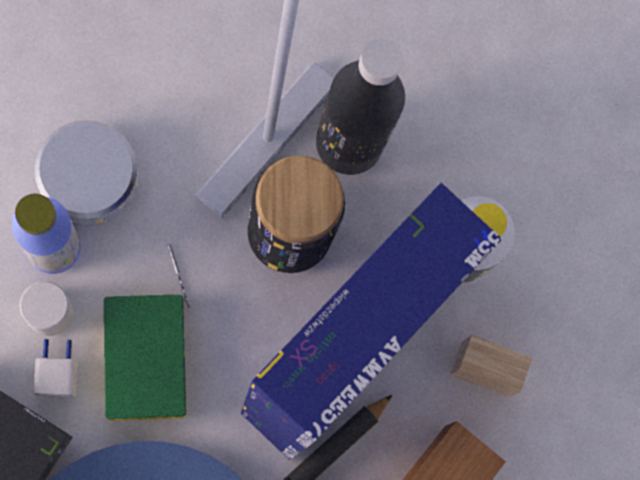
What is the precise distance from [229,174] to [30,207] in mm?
208

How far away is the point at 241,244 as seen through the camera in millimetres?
1234

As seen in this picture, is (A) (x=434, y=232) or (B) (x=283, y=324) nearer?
(A) (x=434, y=232)

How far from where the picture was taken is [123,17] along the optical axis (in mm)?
1265

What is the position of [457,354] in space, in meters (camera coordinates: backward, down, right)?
(-1.229, 0.098, 0.118)

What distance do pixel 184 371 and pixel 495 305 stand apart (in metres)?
0.275

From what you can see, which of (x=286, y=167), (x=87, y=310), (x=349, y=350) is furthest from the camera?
(x=87, y=310)

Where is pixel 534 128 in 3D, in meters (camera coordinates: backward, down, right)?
(-1.276, -0.099, 0.191)

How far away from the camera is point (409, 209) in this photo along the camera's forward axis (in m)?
1.252

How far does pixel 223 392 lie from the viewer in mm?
1208

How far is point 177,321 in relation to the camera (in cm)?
119.1

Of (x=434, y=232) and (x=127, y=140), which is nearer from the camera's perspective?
(x=434, y=232)

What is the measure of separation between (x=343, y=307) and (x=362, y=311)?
0.042ft

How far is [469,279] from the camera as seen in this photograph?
47.77 inches

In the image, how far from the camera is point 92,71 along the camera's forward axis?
125.3 centimetres

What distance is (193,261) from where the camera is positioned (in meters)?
1.228

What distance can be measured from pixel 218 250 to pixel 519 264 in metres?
0.262
